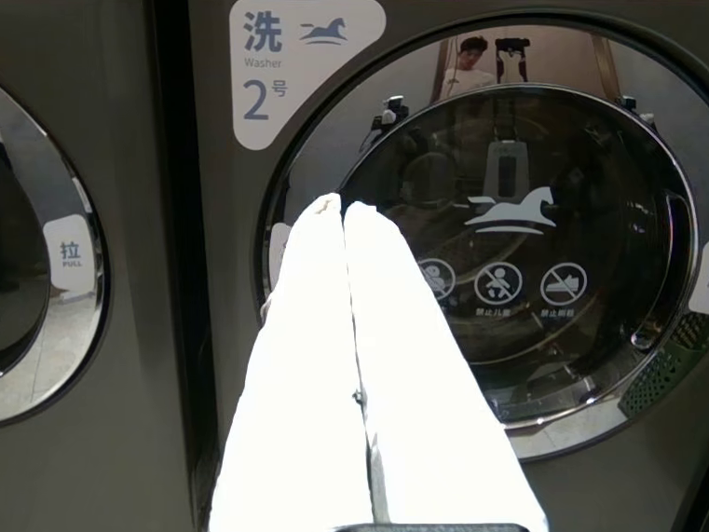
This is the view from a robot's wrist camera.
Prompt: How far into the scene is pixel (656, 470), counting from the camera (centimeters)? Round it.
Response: 85cm

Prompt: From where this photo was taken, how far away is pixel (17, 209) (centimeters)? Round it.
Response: 67cm

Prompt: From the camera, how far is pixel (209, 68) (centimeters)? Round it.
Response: 61cm

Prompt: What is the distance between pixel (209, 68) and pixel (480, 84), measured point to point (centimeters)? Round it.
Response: 27cm

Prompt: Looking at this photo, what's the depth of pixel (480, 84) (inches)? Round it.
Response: 24in

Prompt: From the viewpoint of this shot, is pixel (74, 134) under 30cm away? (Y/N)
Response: N

